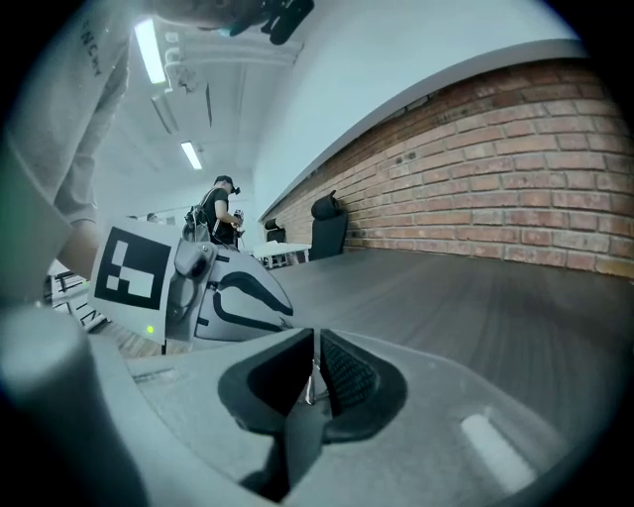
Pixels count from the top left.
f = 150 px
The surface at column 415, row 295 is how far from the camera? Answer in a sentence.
The distance from the camera to the surface at column 415, row 295 is 26.6 cm.
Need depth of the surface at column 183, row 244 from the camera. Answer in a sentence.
The camera's distance to the surface at column 183, row 244 comes out to 11.3 cm.
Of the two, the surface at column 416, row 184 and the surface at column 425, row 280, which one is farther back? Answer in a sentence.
Of the surface at column 416, row 184 and the surface at column 425, row 280, the more remote from the camera is the surface at column 416, row 184.
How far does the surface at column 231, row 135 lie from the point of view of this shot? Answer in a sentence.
In this image, the depth of the surface at column 231, row 135 is roughly 228.8 cm.
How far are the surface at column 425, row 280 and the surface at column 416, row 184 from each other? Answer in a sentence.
The Euclidean distance from the surface at column 425, row 280 to the surface at column 416, row 184 measures 48.4 cm.
